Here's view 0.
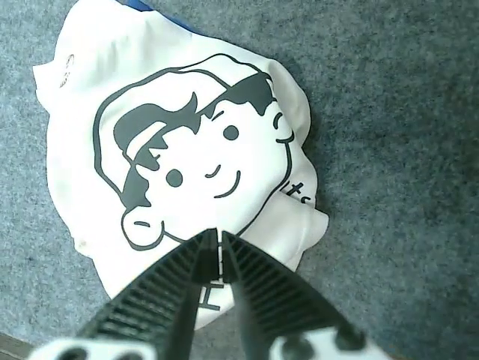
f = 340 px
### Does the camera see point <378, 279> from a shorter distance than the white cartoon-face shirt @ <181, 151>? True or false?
false

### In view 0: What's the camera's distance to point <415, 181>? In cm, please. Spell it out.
twenty-three centimetres

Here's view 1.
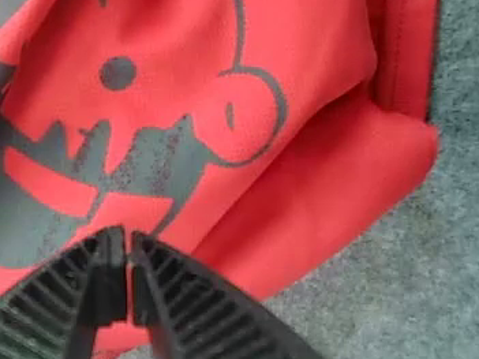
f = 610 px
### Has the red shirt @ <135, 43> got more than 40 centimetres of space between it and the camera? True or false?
false

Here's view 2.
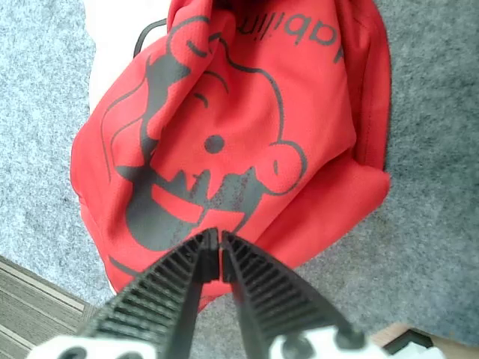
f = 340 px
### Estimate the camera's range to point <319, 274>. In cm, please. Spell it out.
twenty-three centimetres

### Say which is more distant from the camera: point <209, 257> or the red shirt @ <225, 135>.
the red shirt @ <225, 135>

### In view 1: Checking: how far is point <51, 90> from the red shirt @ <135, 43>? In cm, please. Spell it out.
three centimetres

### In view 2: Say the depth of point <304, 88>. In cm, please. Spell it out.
seventeen centimetres

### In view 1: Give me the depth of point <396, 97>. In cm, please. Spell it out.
twenty-two centimetres

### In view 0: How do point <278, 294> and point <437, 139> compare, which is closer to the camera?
point <278, 294>

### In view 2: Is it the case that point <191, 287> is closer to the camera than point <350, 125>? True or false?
true

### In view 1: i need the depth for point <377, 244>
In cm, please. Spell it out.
twenty-three centimetres

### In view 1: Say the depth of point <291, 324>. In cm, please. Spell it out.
twenty-four centimetres

